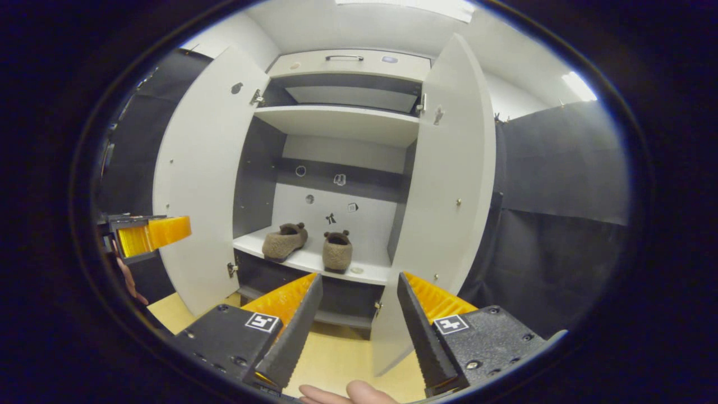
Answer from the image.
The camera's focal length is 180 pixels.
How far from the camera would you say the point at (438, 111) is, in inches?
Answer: 9.4 in
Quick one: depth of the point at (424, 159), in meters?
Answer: 0.306 m
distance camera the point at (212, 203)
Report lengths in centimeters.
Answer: 33.2 cm
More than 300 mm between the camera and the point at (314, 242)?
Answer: yes
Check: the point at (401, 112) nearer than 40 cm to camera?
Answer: no
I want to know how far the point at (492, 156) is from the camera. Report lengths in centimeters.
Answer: 12.4 cm
